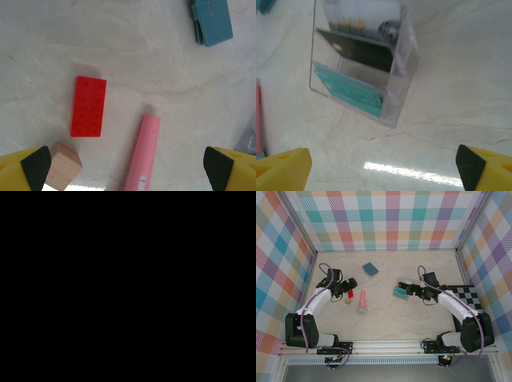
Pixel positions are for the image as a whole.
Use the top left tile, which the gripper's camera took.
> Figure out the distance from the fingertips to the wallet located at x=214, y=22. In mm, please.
Close to 237 millimeters.
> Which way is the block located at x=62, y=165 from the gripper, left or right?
For the block located at x=62, y=165, it's left.
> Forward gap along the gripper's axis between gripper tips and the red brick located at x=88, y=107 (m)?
Something like 0.073 meters.
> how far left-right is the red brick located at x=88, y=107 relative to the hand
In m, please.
That's 0.039 meters left.
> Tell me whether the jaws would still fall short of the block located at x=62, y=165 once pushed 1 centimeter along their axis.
yes
